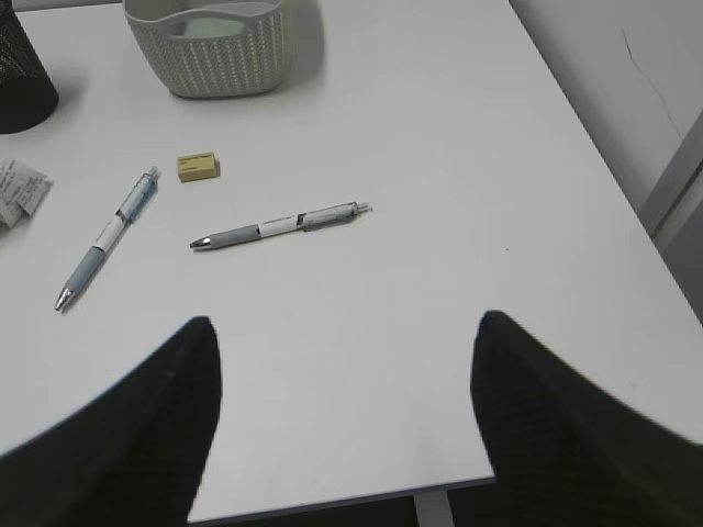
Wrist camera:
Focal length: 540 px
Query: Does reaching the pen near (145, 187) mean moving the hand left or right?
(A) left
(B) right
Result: (A) left
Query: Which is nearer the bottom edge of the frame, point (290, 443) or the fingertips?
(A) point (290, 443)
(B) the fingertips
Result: (A) point (290, 443)
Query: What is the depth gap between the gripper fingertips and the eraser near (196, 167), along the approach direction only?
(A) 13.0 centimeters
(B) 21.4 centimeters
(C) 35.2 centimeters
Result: (C) 35.2 centimeters
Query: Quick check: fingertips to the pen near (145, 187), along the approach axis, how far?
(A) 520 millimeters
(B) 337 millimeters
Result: (B) 337 millimeters
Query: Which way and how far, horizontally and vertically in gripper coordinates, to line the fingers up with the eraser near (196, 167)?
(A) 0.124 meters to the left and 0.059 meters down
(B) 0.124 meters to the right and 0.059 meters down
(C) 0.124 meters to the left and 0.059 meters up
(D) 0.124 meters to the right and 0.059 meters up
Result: (A) 0.124 meters to the left and 0.059 meters down
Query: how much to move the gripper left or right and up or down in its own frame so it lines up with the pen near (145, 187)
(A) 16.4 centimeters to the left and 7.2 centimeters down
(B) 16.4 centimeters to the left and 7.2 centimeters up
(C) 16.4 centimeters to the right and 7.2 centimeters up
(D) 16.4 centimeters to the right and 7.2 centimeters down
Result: (A) 16.4 centimeters to the left and 7.2 centimeters down
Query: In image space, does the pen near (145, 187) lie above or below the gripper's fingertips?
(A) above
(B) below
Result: (A) above
